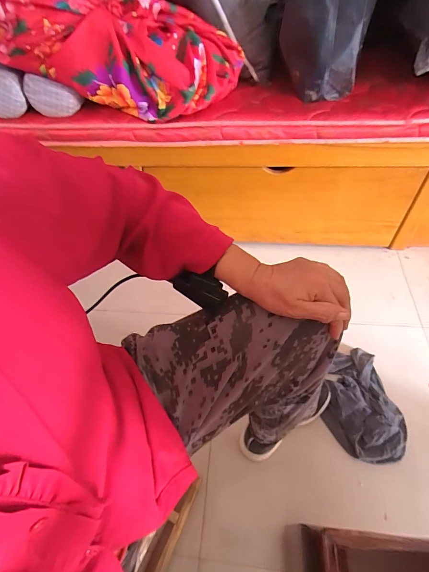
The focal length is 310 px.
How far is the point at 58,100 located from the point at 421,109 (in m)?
0.99

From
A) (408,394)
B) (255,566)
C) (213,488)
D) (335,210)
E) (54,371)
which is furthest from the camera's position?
(335,210)

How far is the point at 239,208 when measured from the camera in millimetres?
1103

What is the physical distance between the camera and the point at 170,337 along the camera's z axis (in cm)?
45.0

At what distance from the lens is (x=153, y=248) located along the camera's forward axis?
1.245 ft

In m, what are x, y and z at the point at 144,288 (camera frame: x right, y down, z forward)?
(-0.240, 0.012, 1.065)

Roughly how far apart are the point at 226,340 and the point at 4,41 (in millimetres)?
915

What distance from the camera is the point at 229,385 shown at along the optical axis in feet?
1.36

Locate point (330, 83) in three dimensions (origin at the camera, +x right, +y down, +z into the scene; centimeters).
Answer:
(32.2, -56.1, 89.0)

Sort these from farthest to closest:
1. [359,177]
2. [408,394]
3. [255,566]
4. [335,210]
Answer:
[335,210], [359,177], [408,394], [255,566]

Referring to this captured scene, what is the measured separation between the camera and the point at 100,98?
868mm

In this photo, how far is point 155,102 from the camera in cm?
86.5

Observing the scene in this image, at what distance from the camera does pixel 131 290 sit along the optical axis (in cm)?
106.4

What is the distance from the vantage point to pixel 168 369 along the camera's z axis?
16.95 inches

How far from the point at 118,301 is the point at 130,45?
0.71 meters

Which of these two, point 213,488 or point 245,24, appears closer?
point 213,488

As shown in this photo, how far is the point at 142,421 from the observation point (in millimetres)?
386

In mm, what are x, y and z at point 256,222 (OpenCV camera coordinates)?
(151, -227, 1141)

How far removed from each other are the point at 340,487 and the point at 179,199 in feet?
2.42

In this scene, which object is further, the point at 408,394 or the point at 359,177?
the point at 359,177

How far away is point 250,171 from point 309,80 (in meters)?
0.30

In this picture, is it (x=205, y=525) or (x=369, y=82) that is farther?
(x=369, y=82)
